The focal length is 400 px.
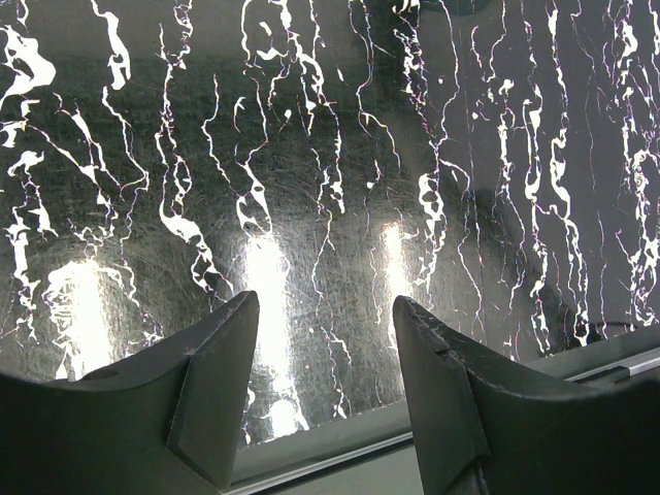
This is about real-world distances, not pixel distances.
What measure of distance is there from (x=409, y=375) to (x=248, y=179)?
0.227 m

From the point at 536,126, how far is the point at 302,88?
0.846ft

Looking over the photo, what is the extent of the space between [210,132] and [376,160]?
0.459 feet

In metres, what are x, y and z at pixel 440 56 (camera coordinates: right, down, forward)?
(0.103, -0.183, 0.375)

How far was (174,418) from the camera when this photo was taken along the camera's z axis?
0.071m

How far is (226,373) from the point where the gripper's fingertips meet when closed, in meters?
0.053

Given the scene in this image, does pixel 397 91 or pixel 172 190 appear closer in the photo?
pixel 172 190

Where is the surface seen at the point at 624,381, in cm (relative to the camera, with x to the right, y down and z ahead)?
(34.7, 15.4, 47.0)

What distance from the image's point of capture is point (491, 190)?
0.398 metres

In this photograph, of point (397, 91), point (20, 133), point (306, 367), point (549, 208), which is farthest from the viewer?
point (549, 208)

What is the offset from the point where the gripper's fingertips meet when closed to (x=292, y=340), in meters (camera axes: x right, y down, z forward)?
(-0.030, 0.053, 0.175)

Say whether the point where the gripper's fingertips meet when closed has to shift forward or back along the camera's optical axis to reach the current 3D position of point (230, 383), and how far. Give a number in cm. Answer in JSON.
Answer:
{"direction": "back", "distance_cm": 4.0}

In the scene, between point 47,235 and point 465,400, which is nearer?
point 465,400

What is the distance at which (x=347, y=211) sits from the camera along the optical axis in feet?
1.118

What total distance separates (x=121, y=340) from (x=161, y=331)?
27mm

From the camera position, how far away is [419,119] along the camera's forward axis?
1.202 feet

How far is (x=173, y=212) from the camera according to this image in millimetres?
290

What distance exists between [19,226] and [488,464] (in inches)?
11.85

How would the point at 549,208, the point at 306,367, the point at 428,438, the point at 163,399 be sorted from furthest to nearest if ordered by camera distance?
the point at 549,208 > the point at 306,367 > the point at 428,438 > the point at 163,399

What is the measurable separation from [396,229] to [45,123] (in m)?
0.272

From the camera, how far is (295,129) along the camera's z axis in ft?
1.061

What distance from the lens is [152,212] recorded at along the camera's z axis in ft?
0.936

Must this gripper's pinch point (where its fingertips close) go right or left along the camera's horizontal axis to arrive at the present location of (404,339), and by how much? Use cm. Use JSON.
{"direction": "right", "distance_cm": 2.6}

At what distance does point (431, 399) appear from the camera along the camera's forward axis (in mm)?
95

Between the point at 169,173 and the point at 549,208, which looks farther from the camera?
the point at 549,208

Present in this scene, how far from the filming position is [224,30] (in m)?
0.302

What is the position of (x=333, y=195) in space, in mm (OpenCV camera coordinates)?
(2, -47, 336)
